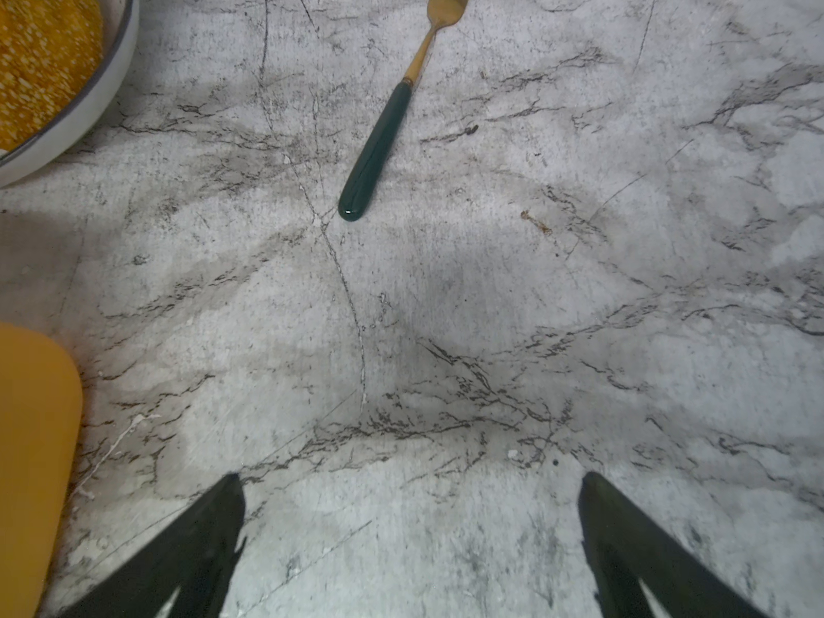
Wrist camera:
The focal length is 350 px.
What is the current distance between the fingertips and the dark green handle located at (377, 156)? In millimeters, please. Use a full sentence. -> The dark green handle located at (377, 156) sits 159 millimeters from the gripper's fingertips.
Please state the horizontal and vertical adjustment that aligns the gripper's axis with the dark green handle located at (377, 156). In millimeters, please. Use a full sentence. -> It's 21 millimeters to the left and 69 millimeters up in the gripper's frame.
